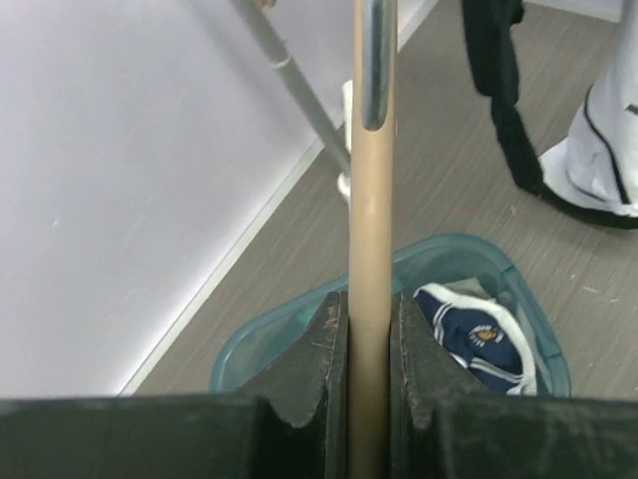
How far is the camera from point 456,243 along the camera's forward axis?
1.864 feet

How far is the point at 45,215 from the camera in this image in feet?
1.947

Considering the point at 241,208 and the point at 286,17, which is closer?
the point at 286,17

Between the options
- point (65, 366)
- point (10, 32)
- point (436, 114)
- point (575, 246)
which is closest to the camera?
point (10, 32)

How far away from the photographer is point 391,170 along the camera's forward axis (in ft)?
0.406

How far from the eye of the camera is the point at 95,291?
2.222 ft

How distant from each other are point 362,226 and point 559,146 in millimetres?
606

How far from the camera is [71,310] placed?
0.663 metres

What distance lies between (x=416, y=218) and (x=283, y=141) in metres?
0.236

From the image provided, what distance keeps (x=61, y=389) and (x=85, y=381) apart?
0.098 feet

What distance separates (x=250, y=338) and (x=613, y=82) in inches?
18.14

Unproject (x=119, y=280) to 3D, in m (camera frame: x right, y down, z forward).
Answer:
(-0.251, 0.052, 0.695)

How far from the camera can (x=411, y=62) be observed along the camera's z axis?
2.704ft

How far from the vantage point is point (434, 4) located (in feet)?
2.823

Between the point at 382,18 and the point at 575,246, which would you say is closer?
the point at 382,18

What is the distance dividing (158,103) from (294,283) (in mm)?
282

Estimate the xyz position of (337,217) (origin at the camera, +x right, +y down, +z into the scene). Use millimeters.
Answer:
(28, -32, 746)

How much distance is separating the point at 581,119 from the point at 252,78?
414mm

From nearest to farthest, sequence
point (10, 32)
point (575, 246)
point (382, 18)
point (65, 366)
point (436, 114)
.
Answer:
point (382, 18)
point (10, 32)
point (575, 246)
point (65, 366)
point (436, 114)

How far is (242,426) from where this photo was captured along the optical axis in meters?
0.034

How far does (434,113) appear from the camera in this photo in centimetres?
76.1

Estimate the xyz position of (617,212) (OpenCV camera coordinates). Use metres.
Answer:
(0.313, -0.029, 0.520)

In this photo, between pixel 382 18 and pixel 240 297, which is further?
pixel 240 297
